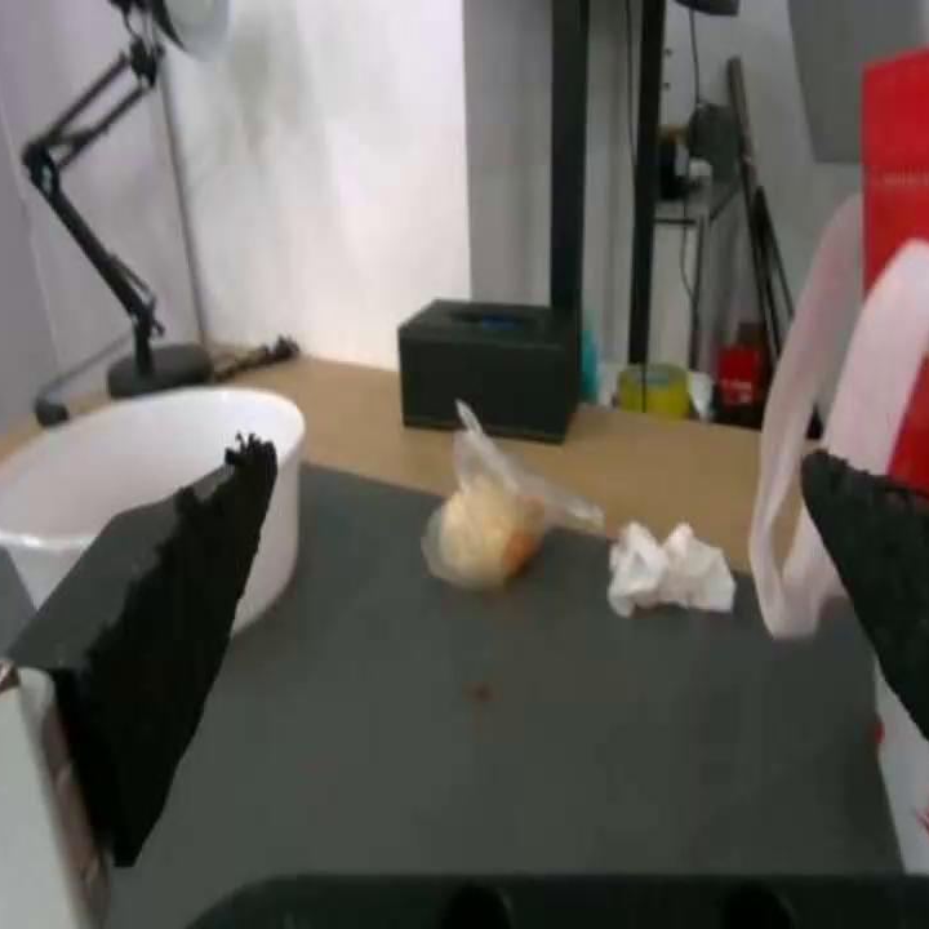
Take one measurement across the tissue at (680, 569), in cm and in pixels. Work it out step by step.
True span ≈ 9.2 cm
Edges: (609, 569), (729, 569)
Span in pixels = 729 − 609 = 120 px
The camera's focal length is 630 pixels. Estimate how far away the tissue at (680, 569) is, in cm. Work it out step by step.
Depth = focal length × true span ÷ span in pixels = 630 × 9.2 ÷ 120 = 48.3 cm
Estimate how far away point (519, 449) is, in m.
0.721
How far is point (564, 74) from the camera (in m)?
0.832
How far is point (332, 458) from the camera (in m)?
0.720
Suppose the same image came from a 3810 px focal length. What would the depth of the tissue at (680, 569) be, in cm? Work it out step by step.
Depth = focal length × true span ÷ span in pixels = 3810 × 9.2 ÷ 120 = 292.1 cm
